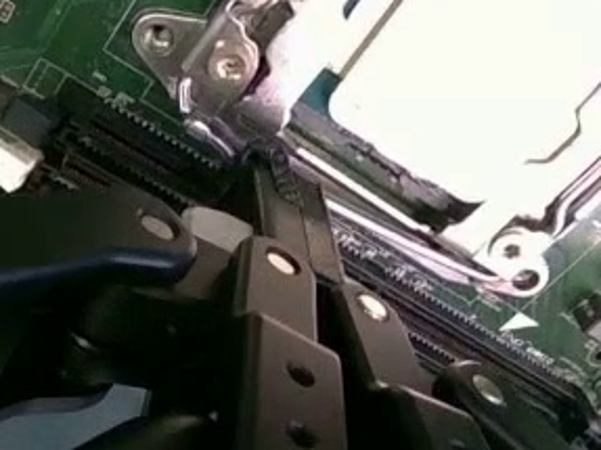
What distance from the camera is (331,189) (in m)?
0.17

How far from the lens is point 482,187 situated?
164 mm

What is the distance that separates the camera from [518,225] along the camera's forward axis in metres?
0.17

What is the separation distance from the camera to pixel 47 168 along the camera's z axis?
0.492 feet

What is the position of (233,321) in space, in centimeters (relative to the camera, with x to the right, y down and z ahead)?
(-0.8, 1.2, 10.2)

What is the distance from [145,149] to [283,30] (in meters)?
0.04

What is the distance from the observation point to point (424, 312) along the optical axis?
7.33 inches

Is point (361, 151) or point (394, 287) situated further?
point (394, 287)

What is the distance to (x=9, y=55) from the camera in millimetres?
148

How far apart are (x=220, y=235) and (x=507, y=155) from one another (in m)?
0.06

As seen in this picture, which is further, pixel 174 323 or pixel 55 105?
pixel 55 105

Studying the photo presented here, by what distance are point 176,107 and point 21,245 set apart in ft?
0.21

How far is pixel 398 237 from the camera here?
0.17 meters

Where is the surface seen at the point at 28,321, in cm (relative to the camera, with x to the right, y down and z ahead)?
(-3.3, 1.2, 9.7)

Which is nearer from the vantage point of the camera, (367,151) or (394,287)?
(367,151)

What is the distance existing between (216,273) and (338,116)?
4.8 centimetres

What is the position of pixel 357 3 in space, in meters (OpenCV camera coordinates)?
(0.009, -0.037, 0.143)

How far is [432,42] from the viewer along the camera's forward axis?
0.481ft

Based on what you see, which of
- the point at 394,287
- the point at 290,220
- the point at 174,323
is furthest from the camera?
the point at 394,287

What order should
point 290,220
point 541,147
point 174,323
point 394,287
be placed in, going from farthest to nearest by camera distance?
point 394,287
point 541,147
point 290,220
point 174,323

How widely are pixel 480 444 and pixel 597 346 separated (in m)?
0.11

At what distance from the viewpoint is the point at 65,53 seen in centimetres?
14.9
